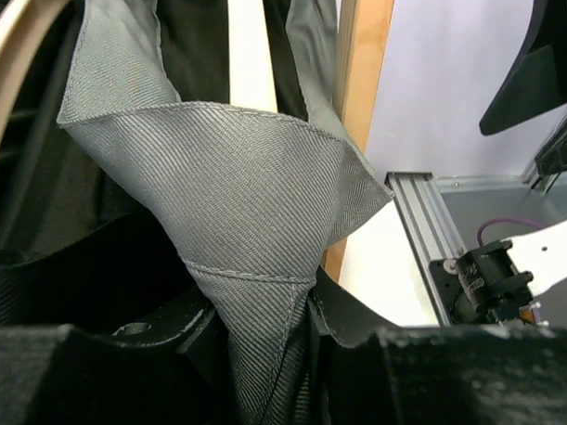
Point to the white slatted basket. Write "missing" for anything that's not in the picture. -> missing
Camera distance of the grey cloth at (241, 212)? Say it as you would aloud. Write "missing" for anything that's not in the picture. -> Ten centimetres.
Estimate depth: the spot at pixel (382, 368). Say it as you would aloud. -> Three centimetres.
